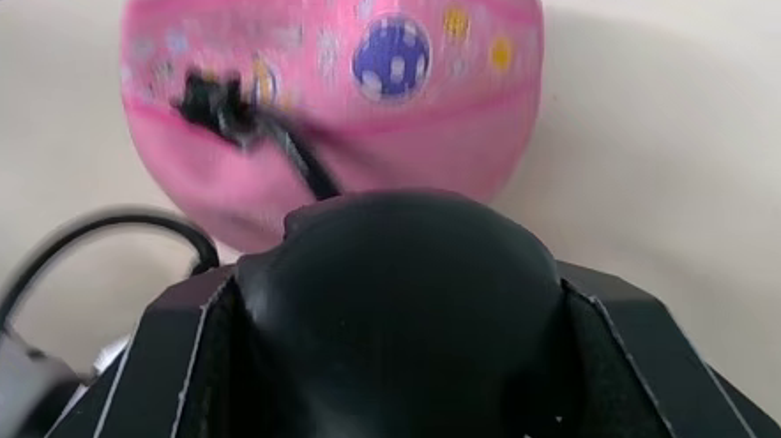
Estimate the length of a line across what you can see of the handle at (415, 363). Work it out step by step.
Physical size ≈ 3.5 cm
Endpoints: (259, 386), (564, 343)
Size in pixels = √((564 − 259)² + (386 − 343)²) = 308 px
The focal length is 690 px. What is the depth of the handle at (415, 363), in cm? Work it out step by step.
Distance = focal length × physical size / size in pixels = 690 × 3.5 / 308 = 7.8 cm
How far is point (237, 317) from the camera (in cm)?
8.4
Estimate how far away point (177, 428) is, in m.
0.06
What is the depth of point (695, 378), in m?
0.07
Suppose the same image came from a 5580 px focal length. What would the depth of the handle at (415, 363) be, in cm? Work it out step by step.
Distance = focal length × physical size / size in pixels = 5580 × 3.5 / 308 = 63.4 cm
